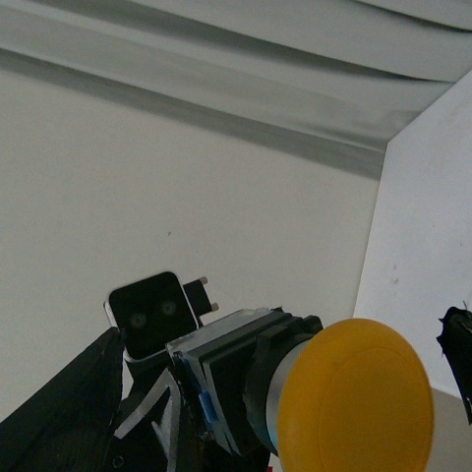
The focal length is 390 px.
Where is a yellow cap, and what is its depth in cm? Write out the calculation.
Location: (359, 403)
Opposite edges: (279, 395), (433, 395)
Span in pixels = 433 - 279 = 154 px
Physical span ≈ 3.1 cm
Distance from the camera = focal length · physical span / span in pixels = 390 · 3.1 / 154 = 7.9 cm
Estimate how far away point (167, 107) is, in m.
0.811
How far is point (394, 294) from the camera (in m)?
0.668
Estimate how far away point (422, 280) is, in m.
0.592
